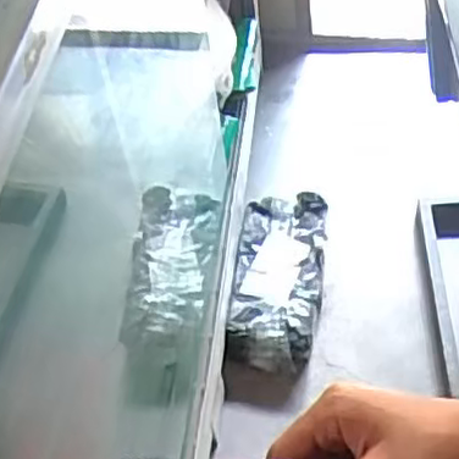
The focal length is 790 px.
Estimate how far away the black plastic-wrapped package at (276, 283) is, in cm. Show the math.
Endpoints: (304, 191), (277, 374)
True span ~ 38.4 cm
Apparent span = sqrt((304 - 277)**2 + (374 - 191)**2) = 185 px
Depth = focal length * true span / apparent span = 790 * 38.4 / 185 = 164.0 cm
